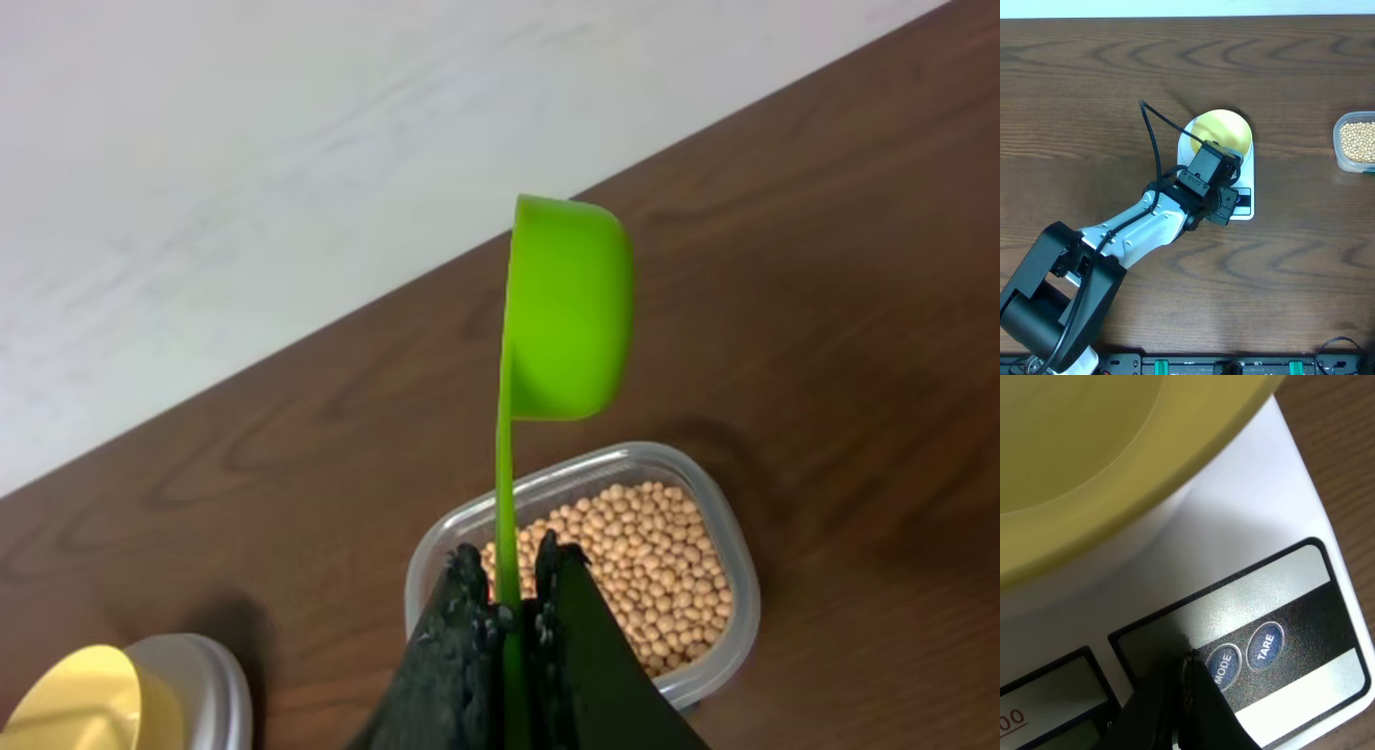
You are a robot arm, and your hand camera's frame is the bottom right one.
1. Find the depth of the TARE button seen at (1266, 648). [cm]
10.0 cm
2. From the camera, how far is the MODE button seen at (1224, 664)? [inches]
3.9 in
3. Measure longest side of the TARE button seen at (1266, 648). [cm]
1.5 cm
